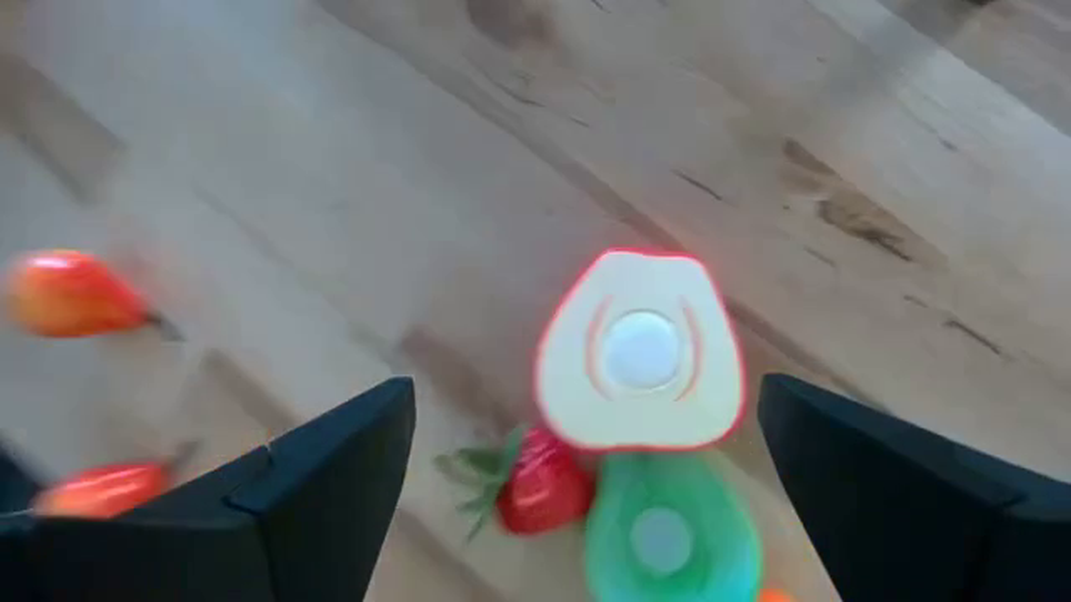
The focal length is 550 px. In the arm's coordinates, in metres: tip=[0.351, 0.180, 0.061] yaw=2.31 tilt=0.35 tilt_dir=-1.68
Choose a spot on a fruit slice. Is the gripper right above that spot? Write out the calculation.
Fruit slice: pixel (638, 362)
Where the gripper would land: (618, 357)
Offset right in the picture ≈ 0.006 m
Offset up in the picture ≈ -0.001 m
Picture right, in the arm's axes = (cos(yaw), sin(yaw)) = (cos(2.31), sin(2.31)) = (-0.674, 0.739)
Picture up, in the arm's axes = (-sin(yaw), cos(yaw)) = (-0.739, -0.674)
Move = offset right × picture right + offset up × picture up = 0.006 × (-0.674, 0.739) + (-0.001) × (-0.739, -0.674) = (-0.003, 0.005) m
Goal = tip + move = (0.351, 0.180) + (-0.003, 0.005) = (0.348, 0.185) m
Distance to move = √((-0.003)² + 0.005²) = 0.006 m
Lined up (within 0.02 m)? 0.006 < 0.02, so yes
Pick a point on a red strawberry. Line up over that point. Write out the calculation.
Red strawberry: pixel (529, 477)
Where the gripper would land: (618, 357)
Offset right in the picture ≈ -0.025 m
Offset up in the picture ≈ -0.037 m
Picture right, in the arm's axes = (cos(yaw), sin(yaw)) = (cos(2.31), sin(2.31)) = (-0.674, 0.739)
Picture up, in the arm's axes = (-sin(yaw), cos(yaw)) = (-0.739, -0.674)
Move = offset right × picture right + offset up × picture up = -0.025 × (-0.674, 0.739) + (-0.037) × (-0.739, -0.674) = (0.044, 0.006) m
Goal = tip + move = (0.351, 0.180) + (0.044, 0.006) = (0.395, 0.186) m
Distance to move = √(0.044² + 0.006²) = 0.044 m
Already lined up (within 0.02 m)? 0.044 ≥ 0.02, so no
